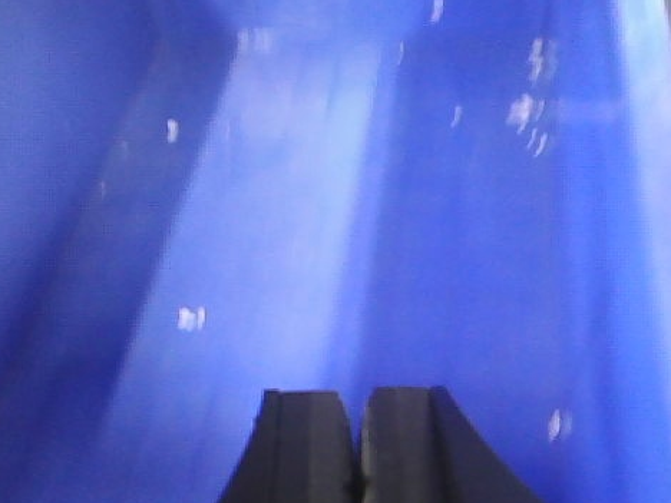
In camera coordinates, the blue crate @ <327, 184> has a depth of 47.6 centimetres.
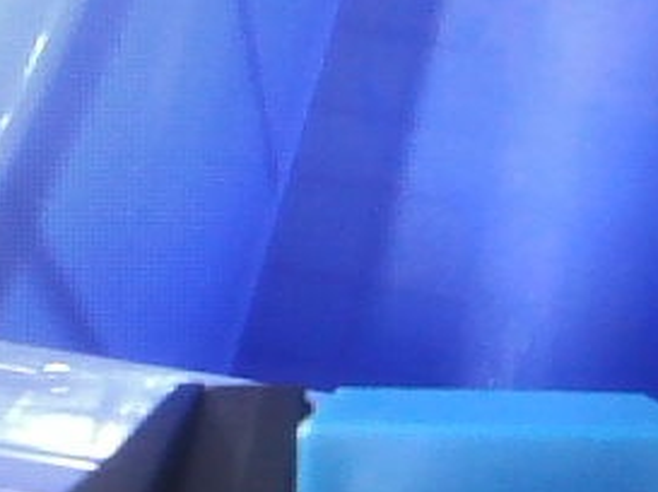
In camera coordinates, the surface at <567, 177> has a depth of 38.0 centimetres.
